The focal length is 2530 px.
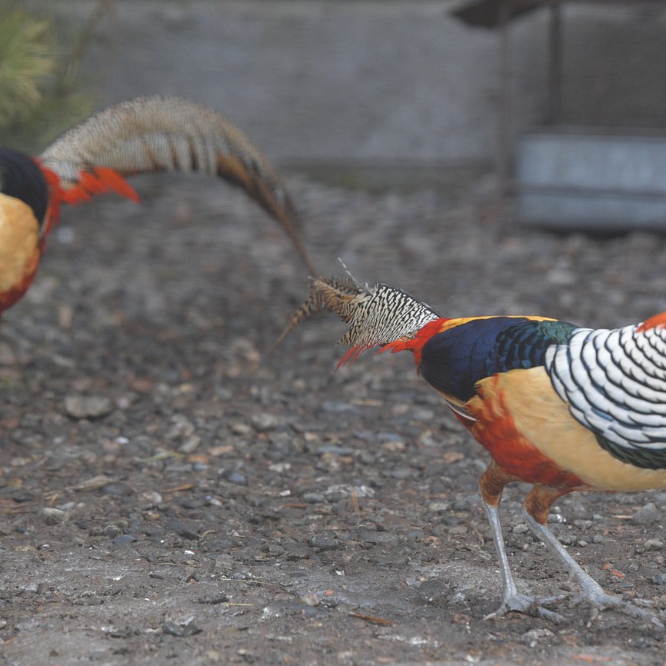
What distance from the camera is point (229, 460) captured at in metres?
7.12

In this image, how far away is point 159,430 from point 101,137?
91 centimetres

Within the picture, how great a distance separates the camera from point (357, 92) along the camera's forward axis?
1281cm

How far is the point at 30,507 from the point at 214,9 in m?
6.46

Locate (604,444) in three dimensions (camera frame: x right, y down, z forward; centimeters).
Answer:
(50, 21, 467)

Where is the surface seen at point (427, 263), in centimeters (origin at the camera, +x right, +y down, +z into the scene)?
(40, -30, 1078)

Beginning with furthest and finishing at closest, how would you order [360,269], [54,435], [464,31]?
[464,31] > [360,269] > [54,435]

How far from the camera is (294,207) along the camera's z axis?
807 centimetres

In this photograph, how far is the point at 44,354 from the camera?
8705 mm

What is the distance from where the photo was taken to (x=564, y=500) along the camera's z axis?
259 inches

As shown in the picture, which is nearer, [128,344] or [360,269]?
[128,344]

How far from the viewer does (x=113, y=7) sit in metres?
11.6

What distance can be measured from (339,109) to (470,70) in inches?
28.3

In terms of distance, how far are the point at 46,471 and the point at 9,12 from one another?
3839mm

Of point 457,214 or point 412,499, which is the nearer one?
point 412,499

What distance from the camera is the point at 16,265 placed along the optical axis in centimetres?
699

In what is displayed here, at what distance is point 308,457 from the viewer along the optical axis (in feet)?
23.5

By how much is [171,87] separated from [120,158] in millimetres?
5062

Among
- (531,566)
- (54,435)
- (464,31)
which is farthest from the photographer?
(464,31)

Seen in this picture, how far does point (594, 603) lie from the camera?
5.28 meters

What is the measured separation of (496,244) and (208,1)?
7.23ft

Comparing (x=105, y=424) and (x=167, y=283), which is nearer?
(x=105, y=424)

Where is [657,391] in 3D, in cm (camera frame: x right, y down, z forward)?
(58, 10, 451)
